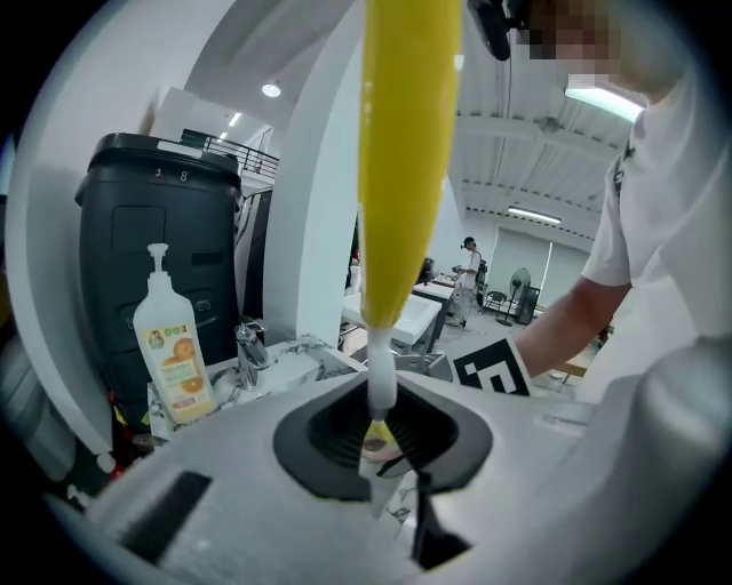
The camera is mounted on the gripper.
1. Compare point (511,350) with point (232,338): which one is closer to the camera?
Point (511,350)
2. How far off is point (308,256) from whoever took this picture?
0.467 metres
3. I want to know how far point (265,249) is from the camera.
0.565 metres
